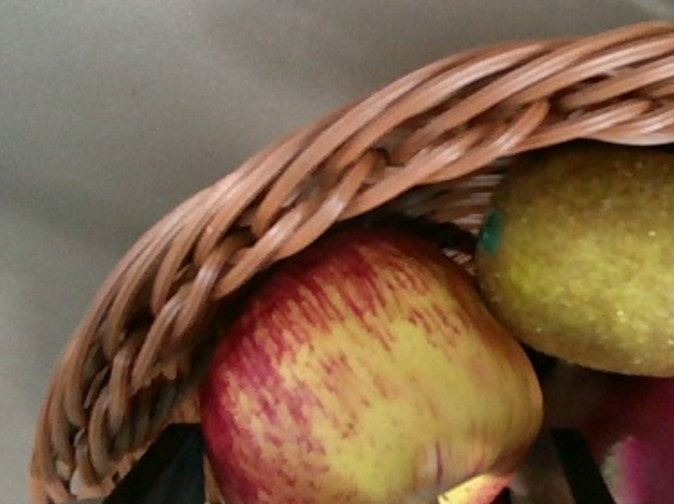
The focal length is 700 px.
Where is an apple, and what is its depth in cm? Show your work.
Pixel: (372, 404)
Edge pixels: (226, 503), (485, 312)
Span in the image = √((485 - 226)² + (503 - 312)²) = 322 px
Actual span ≈ 6.1 cm
Depth = focal length × actual span / span in the image = 700 × 6.1 / 322 = 13.3 cm
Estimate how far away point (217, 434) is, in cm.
12.9
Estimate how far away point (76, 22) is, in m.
0.159
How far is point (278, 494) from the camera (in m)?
0.121
